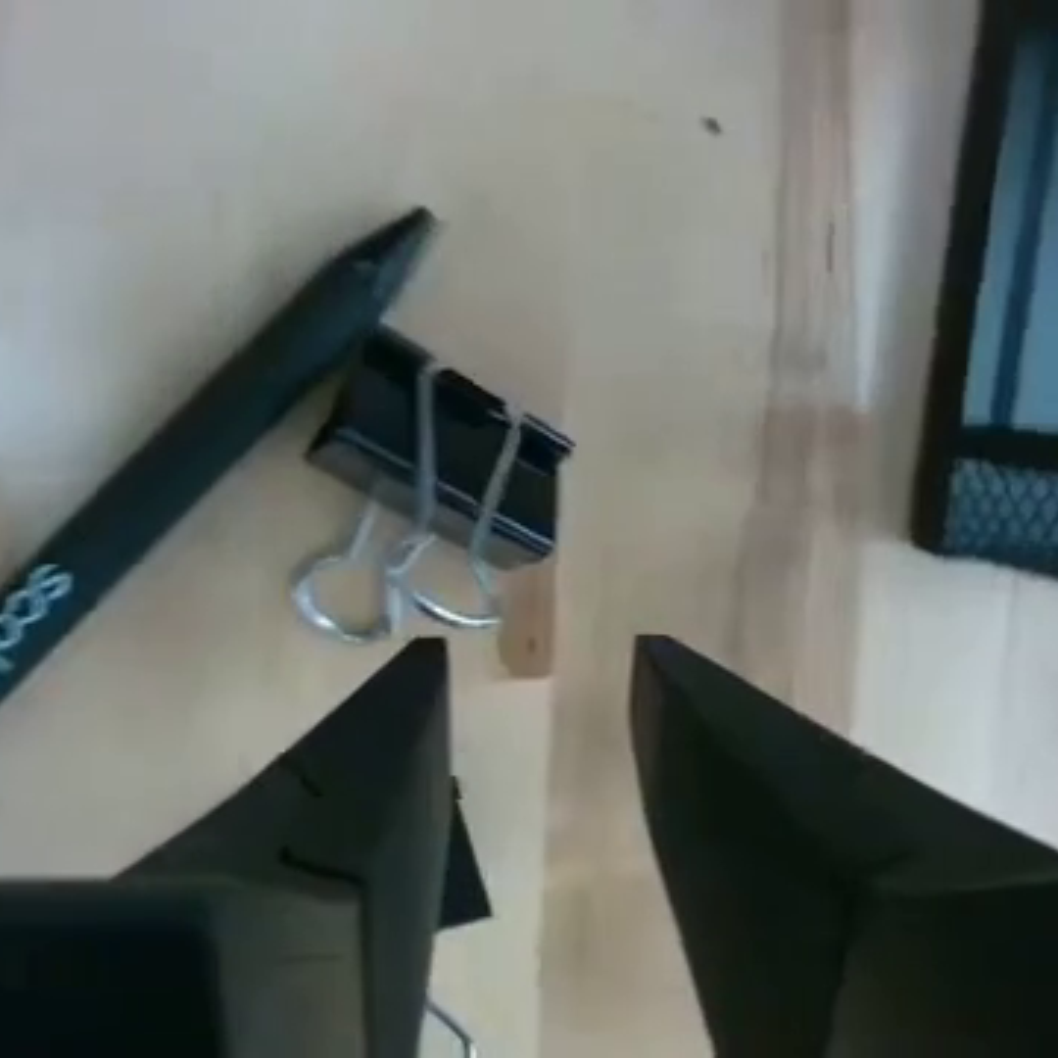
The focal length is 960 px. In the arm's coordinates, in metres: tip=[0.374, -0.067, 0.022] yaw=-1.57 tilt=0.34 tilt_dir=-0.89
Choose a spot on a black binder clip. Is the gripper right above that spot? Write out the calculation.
Black binder clip: pixel (448, 480)
Spot straight below the gripper: (482, 623)
Gap right in the picture ≈ -0.006 m
Gap up in the picture ≈ 0.022 m
Picture right, in the arm's axes = (cos(yaw), sin(yaw)) = (cos(-1.57), sin(-1.57)) = (0.001, -1.000)
Picture up, in the arm's axes = (-sin(yaw), cos(yaw)) = (1.000, 0.001)
Move = gap right × picture right + gap up × picture up = -0.006 × (0.001, -1.000) + 0.022 × (1.000, 0.001) = (0.022, 0.006) m
New position = tip + move = (0.374, -0.067) + (0.022, 0.006) = (0.396, -0.061) m
Length of the move = √(0.022² + 0.006²) = 0.023 m
Lined up (within 0.02 m)? 0.023 ≥ 0.02, so no
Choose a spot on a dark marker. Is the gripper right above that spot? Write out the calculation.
Dark marker: pixel (136, 501)
Spot straight below the gripper: (482, 623)
Gap right in the picture ≈ -0.046 m
Gap up in the picture ≈ 0.021 m
Picture right, in the arm's axes = (cos(yaw), sin(yaw)) = (cos(-1.57), sin(-1.57)) = (0.001, -1.000)
Picture up, in the arm's axes = (-sin(yaw), cos(yaw)) = (1.000, 0.001)
Move = gap right × picture right + gap up × picture up = -0.046 × (0.001, -1.000) + 0.021 × (1.000, 0.001) = (0.021, 0.046) m
New position = tip + move = (0.374, -0.067) + (0.021, 0.046) = (0.395, -0.021) m
Length of the move = √(0.021² + 0.046²) = 0.051 m
Lined up (within 0.02 m)? 0.051 ≥ 0.02, so no
